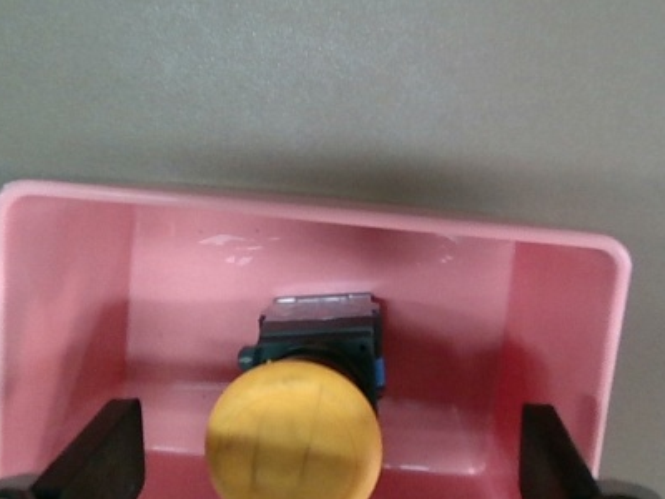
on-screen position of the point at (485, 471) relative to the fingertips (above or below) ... below
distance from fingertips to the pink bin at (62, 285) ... 7.9cm
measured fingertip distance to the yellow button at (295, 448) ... 3.0cm
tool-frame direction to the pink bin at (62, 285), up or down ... up
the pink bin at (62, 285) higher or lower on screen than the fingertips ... higher
